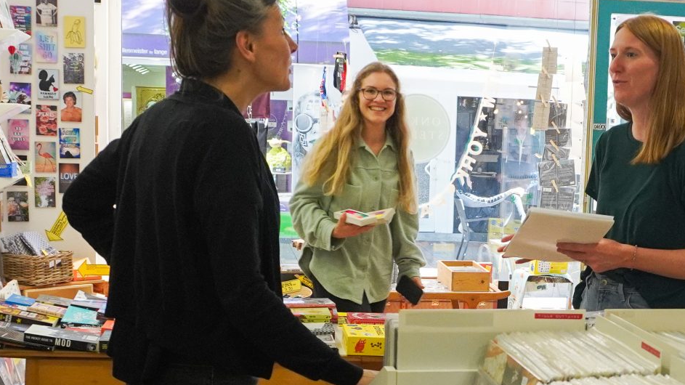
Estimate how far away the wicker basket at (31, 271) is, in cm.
573.4
